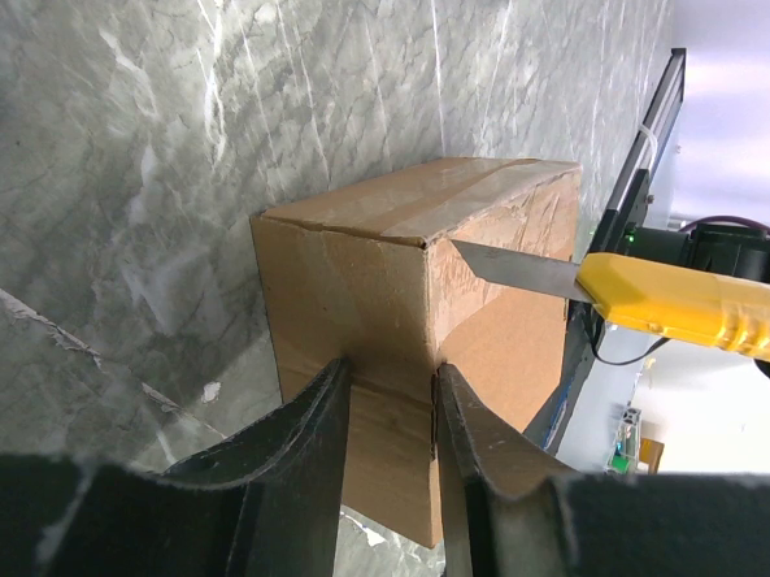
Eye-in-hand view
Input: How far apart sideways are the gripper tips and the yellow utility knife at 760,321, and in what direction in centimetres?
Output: Right by 7.5 centimeters
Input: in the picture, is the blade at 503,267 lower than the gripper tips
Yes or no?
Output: No
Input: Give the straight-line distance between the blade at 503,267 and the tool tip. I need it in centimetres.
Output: 4.7 centimeters
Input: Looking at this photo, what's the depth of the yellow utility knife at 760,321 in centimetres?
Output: 9.9 centimeters
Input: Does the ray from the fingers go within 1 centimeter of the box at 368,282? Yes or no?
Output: No
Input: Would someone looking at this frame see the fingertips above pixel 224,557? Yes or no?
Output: Yes
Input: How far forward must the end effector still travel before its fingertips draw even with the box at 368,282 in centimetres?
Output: 0.7 centimeters
